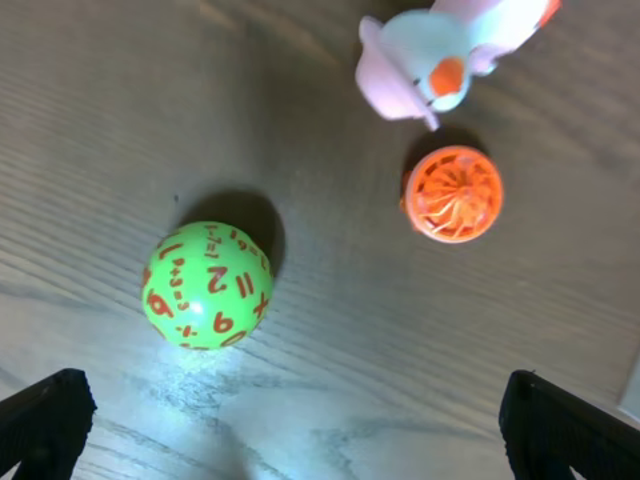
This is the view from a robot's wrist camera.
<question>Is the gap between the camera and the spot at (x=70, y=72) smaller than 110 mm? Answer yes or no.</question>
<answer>No.</answer>
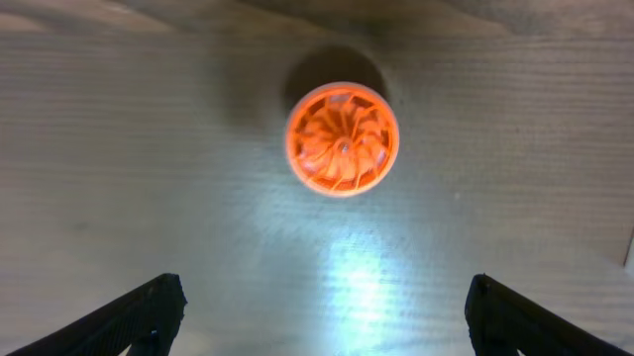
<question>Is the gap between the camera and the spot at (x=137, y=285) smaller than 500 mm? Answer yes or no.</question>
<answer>Yes.</answer>
